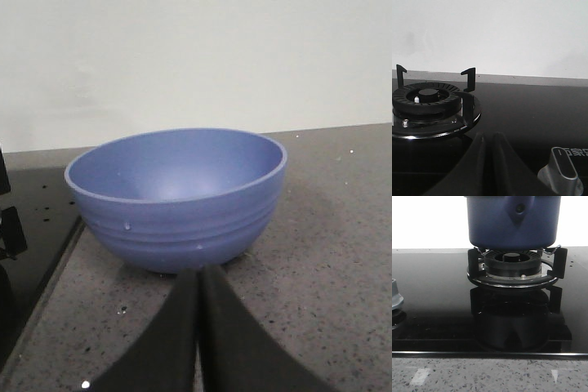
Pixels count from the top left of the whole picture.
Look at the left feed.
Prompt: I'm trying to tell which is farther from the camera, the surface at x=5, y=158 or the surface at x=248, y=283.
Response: the surface at x=5, y=158

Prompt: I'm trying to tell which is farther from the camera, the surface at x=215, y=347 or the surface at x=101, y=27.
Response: the surface at x=101, y=27

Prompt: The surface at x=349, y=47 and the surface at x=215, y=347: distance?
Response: 58.7 cm

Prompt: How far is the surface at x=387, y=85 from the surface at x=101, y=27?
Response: 41.9 cm

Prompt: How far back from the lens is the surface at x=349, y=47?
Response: 56.6 cm

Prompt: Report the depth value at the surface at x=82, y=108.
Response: 56.5 cm

